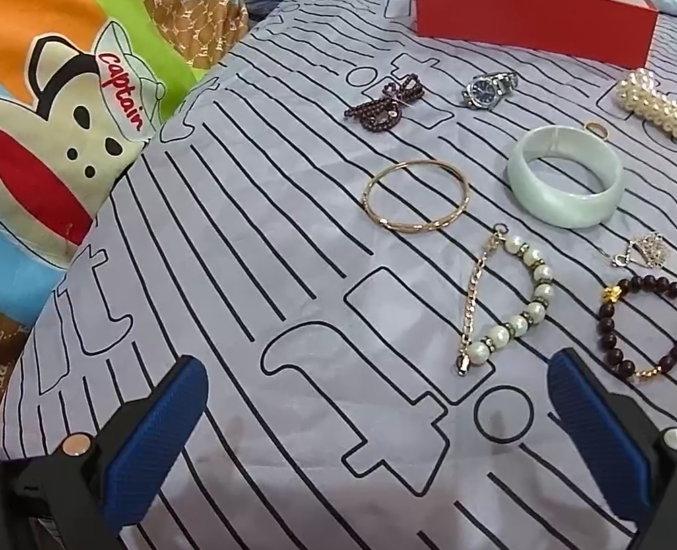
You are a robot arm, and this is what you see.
**Question:** is the camera less than 60 cm away from the watch @ (488, 88)
**Answer:** Yes.

**Question:** How far off is the spot at (354, 94) from whoever took this picture? Report lengths in cm. A rough figure will do.
**Answer:** Approx. 30 cm.

**Question:** depth from camera for the spot at (401, 481)
Report lengths in cm. A rough figure will do.
**Answer:** Approx. 15 cm.

**Question:** Could you estimate how far the pearl hair clip @ (667, 111) is from the camera? Report lengths in cm. A rough figure will do.
**Answer:** Approx. 22 cm.

**Question:** distance camera the grey striped bedspread @ (306, 468)
Report lengths in cm. A rough figure will do.
**Answer:** Approx. 16 cm.

